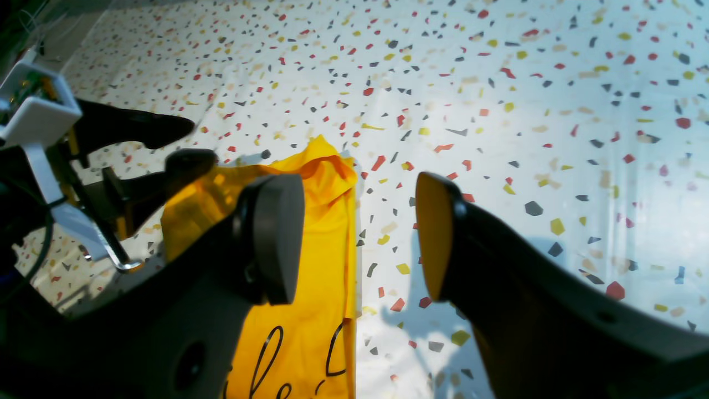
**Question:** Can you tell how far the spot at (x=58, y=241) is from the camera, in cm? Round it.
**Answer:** 44

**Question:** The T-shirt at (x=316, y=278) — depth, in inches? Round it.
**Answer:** 12

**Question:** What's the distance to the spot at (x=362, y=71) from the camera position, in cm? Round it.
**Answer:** 38

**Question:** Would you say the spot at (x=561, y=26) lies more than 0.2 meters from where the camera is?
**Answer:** Yes.

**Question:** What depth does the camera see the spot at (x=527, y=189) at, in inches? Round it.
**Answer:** 11

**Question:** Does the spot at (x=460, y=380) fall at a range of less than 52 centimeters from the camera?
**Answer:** Yes.

